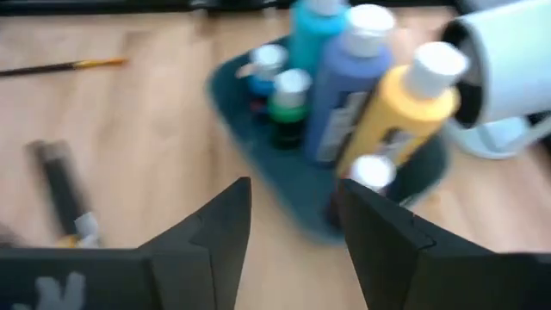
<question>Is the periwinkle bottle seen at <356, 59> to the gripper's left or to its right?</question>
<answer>right</answer>
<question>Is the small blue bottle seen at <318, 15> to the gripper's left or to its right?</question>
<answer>right</answer>
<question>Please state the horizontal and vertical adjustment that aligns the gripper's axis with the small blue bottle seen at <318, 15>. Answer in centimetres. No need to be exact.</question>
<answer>2 right; 8 up</answer>
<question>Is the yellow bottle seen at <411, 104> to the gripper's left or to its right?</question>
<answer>right</answer>
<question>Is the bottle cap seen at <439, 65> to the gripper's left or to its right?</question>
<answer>right</answer>
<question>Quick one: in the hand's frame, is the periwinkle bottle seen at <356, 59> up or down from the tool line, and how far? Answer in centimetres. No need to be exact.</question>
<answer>5 up</answer>
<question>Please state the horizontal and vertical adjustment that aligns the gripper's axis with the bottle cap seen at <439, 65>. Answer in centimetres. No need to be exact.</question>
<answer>8 right; 5 up</answer>
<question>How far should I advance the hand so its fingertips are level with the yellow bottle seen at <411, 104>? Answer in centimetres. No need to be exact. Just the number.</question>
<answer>8</answer>
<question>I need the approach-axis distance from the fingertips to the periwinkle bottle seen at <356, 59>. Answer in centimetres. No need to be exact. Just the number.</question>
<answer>11</answer>
